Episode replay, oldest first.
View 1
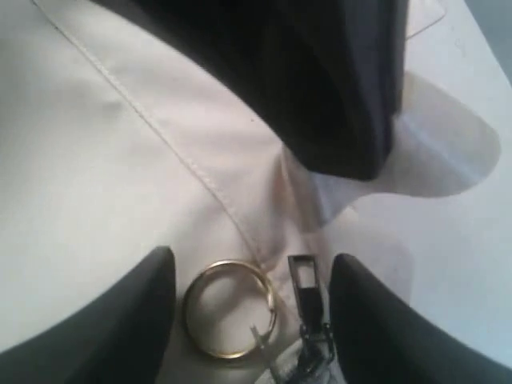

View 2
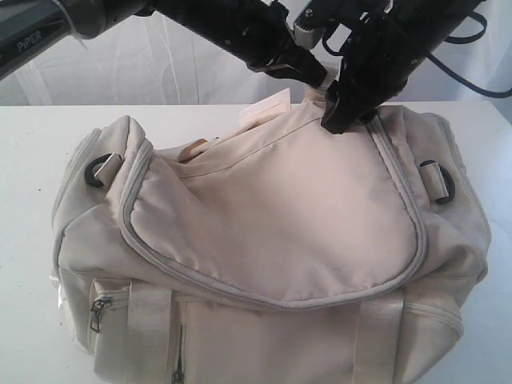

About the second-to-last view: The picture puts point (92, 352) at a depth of 7 centimeters.
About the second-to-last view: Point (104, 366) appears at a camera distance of 6 centimeters.
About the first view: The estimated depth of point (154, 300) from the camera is 10 centimeters.
